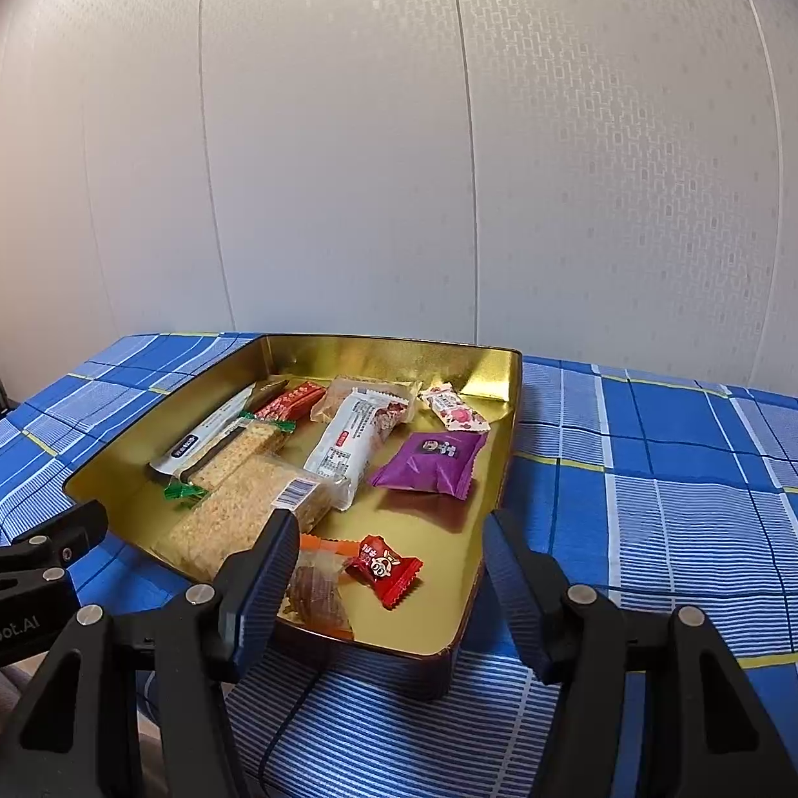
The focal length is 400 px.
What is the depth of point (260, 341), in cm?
41.3
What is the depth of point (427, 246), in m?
0.45
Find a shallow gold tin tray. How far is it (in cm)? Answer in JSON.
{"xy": [432, 633], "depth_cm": 17.4}
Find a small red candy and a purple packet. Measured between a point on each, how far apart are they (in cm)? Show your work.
Small red candy: at (389, 572), depth ≈ 19.2 cm
Purple packet: at (432, 461), depth ≈ 23.7 cm
Offset across the image ≈ 5.8 cm
Depth offset = 23.7 - 19.2 = 4.5 cm
Distance = √(offset across the image² + depth offset²) = √(5.8² + 4.5²) = 7.3 cm
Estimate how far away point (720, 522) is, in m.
0.20
